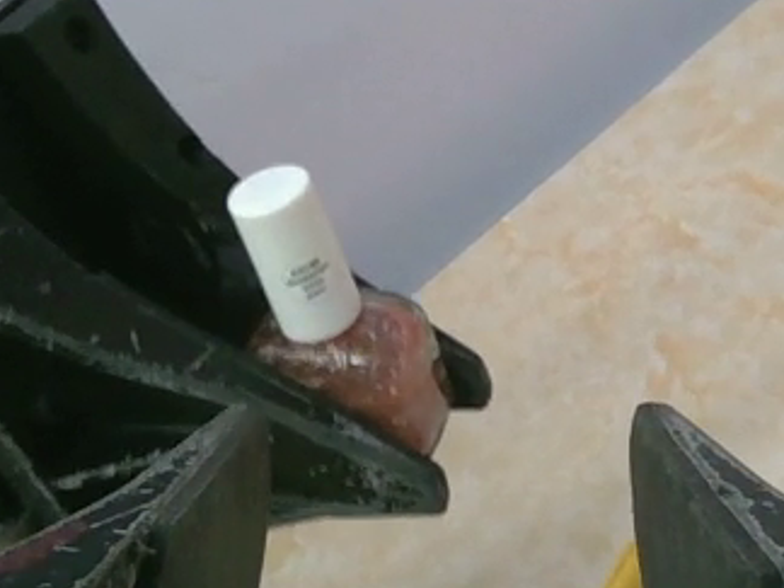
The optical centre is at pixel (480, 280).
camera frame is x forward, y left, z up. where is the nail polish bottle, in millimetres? [199, 25, -10]
